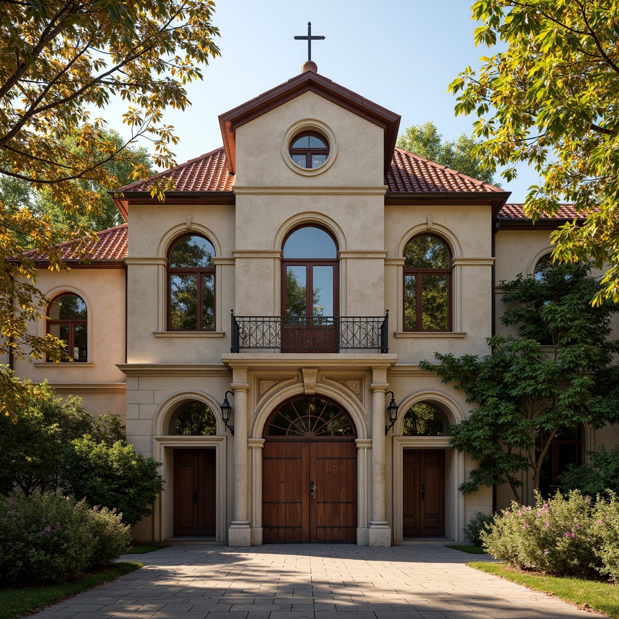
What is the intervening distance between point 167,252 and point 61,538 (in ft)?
28.6

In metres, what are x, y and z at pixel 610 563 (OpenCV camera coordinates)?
(4.55, 3.83, 9.67)

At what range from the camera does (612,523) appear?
9.88 m

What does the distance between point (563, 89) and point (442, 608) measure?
7.54 meters

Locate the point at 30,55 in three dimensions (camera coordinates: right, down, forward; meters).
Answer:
(-3.47, -3.16, 7.97)

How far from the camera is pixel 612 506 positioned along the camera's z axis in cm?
1027

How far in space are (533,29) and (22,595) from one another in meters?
10.5

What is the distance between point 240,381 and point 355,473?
146 inches

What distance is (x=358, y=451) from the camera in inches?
624

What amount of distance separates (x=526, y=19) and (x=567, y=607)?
27.8 feet

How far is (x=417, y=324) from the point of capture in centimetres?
1683

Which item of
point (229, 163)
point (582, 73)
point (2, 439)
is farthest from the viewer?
point (229, 163)

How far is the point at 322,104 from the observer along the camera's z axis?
16594 mm

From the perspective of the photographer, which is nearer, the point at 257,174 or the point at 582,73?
the point at 582,73

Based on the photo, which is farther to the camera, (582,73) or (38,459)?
(38,459)

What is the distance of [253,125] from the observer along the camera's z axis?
16.5 meters

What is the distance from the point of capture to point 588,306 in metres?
15.9

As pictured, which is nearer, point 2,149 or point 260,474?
point 2,149

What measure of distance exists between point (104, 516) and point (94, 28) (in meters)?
8.07

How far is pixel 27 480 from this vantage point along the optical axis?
15000mm

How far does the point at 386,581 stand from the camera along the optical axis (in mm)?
10508

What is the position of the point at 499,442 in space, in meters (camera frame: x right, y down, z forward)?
(4.78, 3.35, 16.11)

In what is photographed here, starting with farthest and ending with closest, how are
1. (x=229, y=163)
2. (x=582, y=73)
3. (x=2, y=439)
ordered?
(x=229, y=163)
(x=2, y=439)
(x=582, y=73)
